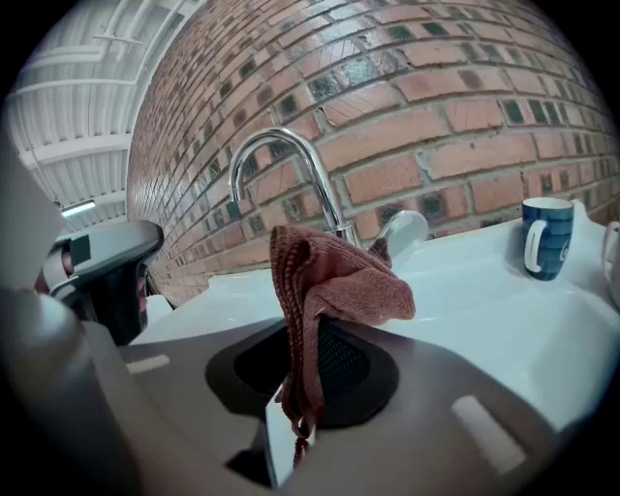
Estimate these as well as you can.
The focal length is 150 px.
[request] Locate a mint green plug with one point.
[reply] Not found.
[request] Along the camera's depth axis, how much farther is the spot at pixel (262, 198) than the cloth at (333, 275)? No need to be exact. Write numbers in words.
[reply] One hundred ninety-one millimetres.
